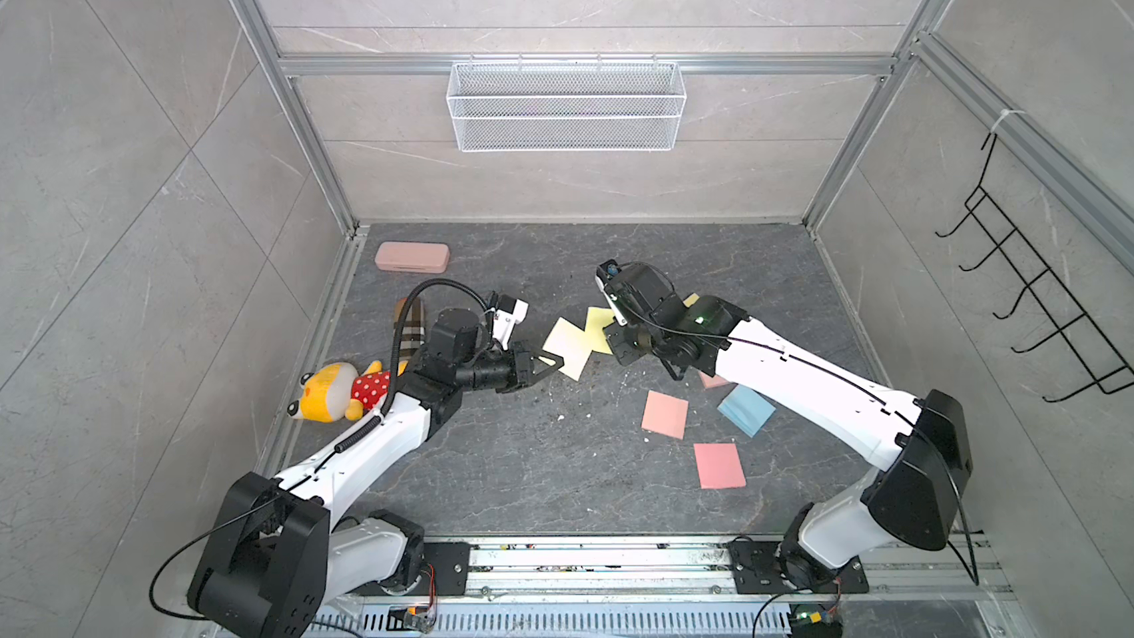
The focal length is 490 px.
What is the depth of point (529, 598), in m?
0.732
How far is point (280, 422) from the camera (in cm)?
95.6
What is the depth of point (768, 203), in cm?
124.4
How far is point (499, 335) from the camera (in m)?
0.757
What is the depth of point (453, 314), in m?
0.677
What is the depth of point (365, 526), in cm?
62.5
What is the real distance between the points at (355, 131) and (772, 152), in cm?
93.8
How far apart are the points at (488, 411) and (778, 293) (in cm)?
69.1
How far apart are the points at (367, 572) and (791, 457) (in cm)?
70.5
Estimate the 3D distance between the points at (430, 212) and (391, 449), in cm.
81.0
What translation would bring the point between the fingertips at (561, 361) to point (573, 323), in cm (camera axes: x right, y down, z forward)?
2.0, -6.0, 1.7
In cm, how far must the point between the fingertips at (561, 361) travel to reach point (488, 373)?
13.5
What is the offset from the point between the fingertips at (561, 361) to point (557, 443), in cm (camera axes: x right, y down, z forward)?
-0.7, 16.7, 9.1
